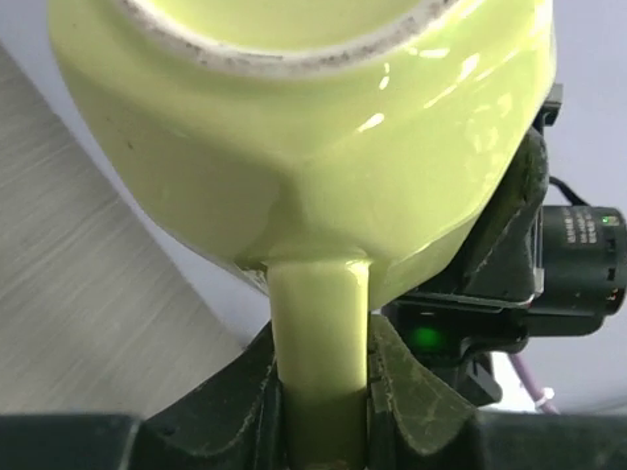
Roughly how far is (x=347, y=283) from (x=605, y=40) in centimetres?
61.4

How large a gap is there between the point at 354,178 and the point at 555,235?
0.223 meters

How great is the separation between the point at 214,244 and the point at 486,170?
4.3 cm

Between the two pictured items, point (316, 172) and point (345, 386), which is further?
point (345, 386)

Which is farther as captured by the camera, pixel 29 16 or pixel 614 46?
pixel 29 16

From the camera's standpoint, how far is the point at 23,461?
0.033 m

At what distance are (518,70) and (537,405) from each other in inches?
14.01

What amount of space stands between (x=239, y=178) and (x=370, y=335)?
2.20 inches

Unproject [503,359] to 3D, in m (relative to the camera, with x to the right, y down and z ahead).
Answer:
(0.122, 0.080, 0.358)

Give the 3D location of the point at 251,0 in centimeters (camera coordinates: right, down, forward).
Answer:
(-0.7, -2.8, 7.0)

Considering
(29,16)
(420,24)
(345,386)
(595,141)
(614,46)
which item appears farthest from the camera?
(29,16)

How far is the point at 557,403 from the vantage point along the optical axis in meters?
0.779

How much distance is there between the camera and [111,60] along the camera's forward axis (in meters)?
0.071

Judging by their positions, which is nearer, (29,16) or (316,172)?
(316,172)

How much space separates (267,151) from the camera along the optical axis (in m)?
0.071

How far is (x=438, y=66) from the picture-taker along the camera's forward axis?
0.235 ft

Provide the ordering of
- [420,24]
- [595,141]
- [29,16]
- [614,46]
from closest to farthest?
[420,24], [614,46], [595,141], [29,16]

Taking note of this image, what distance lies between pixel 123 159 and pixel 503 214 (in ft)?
0.494

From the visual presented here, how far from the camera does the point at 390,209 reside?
0.266ft

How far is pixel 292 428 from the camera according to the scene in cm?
10.0

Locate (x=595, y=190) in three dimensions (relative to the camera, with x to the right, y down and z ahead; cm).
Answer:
(32.6, -5.1, 64.5)

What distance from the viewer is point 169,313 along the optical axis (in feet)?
2.487

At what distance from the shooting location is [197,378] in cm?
75.3
